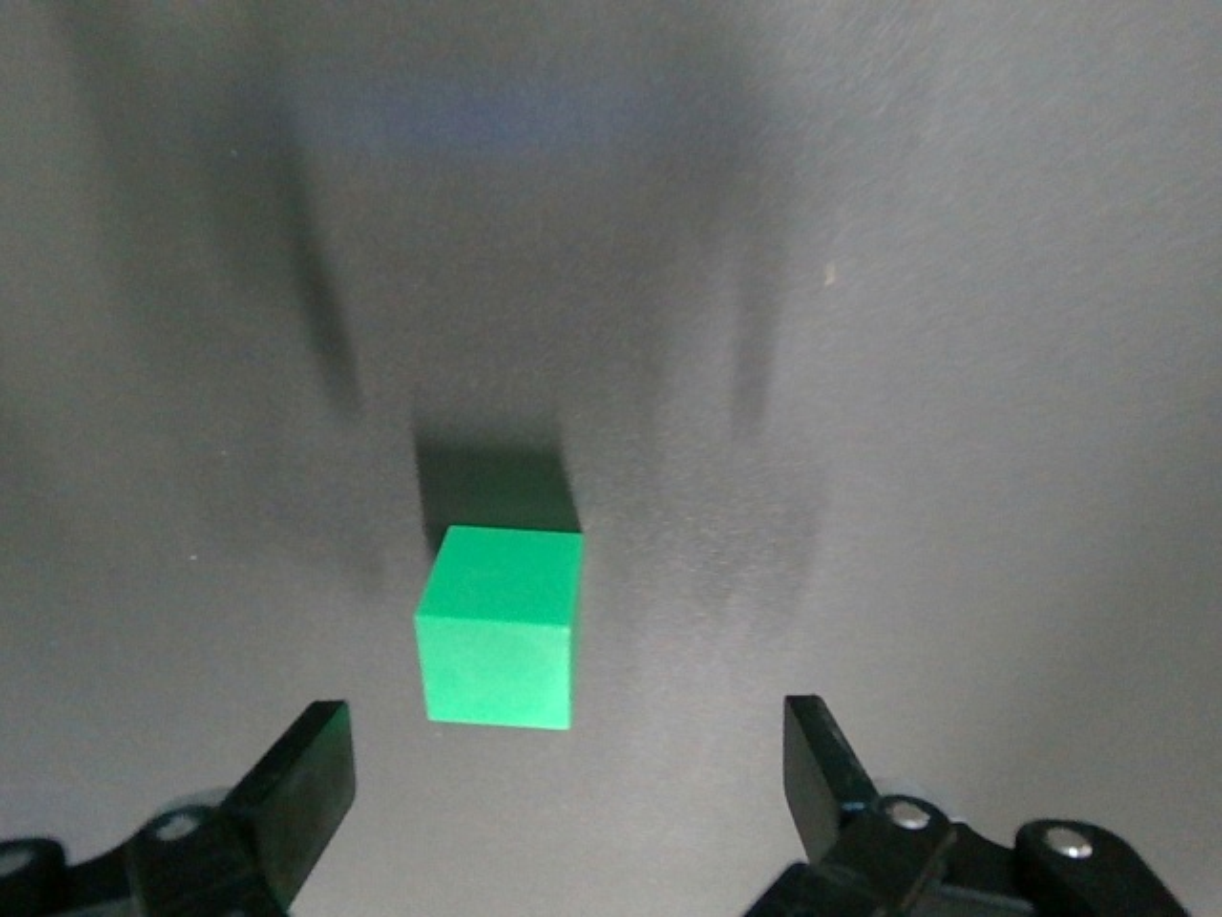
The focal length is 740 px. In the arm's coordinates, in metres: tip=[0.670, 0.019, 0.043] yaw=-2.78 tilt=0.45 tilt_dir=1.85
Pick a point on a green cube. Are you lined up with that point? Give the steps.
Green cube: at (499, 627)
Going straight down, the gripper lands at: (575, 695)
Offset right in the picture ≈ -0.015 m
Offset up in the picture ≈ 0.022 m
Picture right, in the arm's axes = (cos(yaw), sin(yaw)) = (cos(-2.78), sin(-2.78)) = (-0.935, -0.354)
Picture up, in the arm's axes = (-sin(yaw), cos(yaw)) = (0.354, -0.935)
Move = offset right × picture right + offset up × picture up = -0.015 × (-0.935, -0.354) + 0.022 × (0.354, -0.935) = (0.022, -0.015) m
Goal = tip + move = (0.670, 0.019) + (0.022, -0.015) = (0.692, 0.004) m
Length of the move = √(0.022² + (-0.015)²) = 0.027 m
Lined up (within 0.02 m)? 0.027 ≥ 0.02, so no
